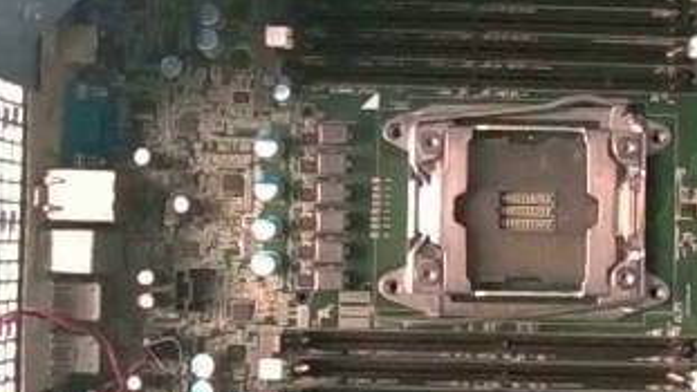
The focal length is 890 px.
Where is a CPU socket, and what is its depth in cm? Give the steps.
Pixel: (523, 193)
Edges: (409, 208), (644, 208)
Span in pixels = 644 − 409 = 235 px
Physical span ≈ 8.4 cm
Distance = focal length × physical span ÷ span in pixels = 890 × 8.4 ÷ 235 = 31.8 cm
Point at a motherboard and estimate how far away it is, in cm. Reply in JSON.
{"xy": [474, 227], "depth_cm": 31.9}
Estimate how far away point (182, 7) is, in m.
0.324
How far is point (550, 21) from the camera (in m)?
0.322
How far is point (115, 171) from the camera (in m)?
0.294
